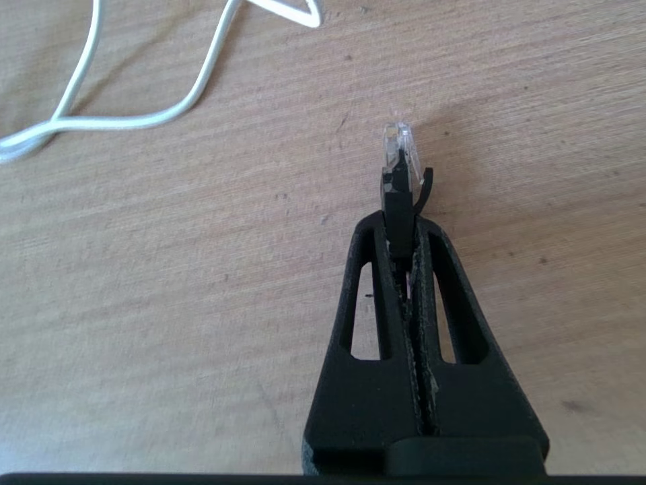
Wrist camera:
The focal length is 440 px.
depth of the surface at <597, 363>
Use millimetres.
114 mm
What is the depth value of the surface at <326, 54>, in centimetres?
14.8 cm
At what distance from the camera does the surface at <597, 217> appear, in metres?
0.123 m
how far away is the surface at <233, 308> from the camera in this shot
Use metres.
0.135 m
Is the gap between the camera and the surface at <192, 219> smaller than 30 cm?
Yes
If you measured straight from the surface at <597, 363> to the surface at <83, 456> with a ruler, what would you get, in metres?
0.150 m
